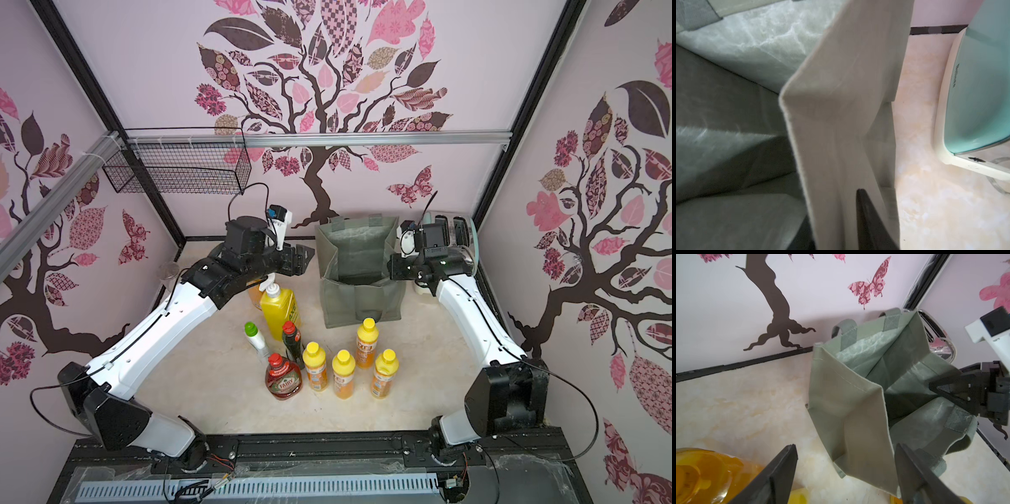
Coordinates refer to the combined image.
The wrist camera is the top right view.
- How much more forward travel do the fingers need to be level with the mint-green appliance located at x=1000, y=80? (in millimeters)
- ~95 millimeters.
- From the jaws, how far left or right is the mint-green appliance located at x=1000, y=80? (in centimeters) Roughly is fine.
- 17 centimeters to the right.
